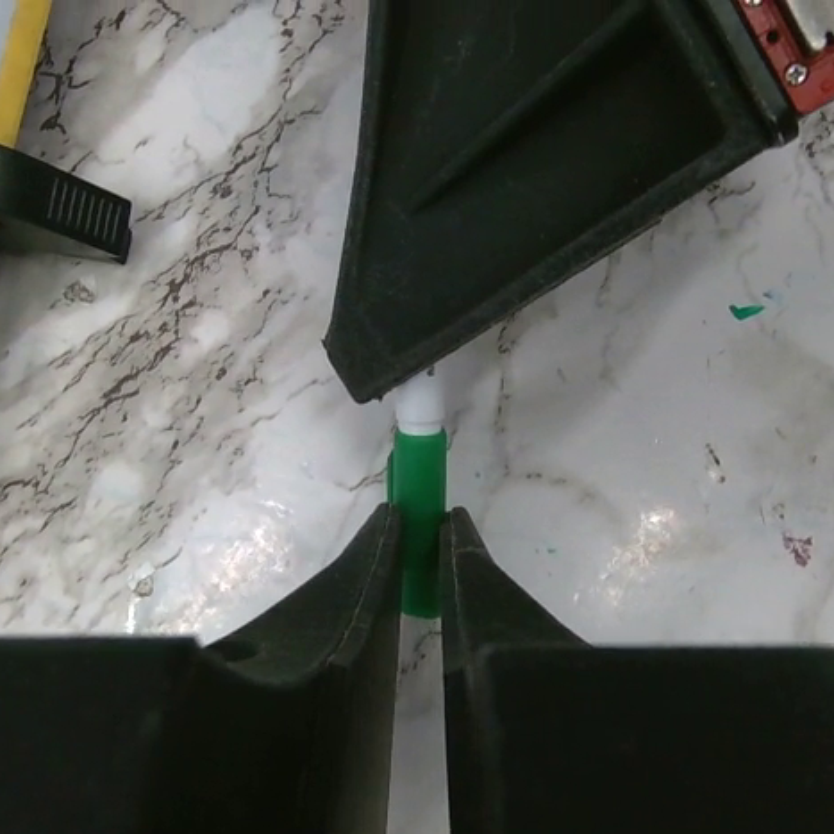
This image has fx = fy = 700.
viewer distance to the green-ended marker near (418,463) ... 142 mm
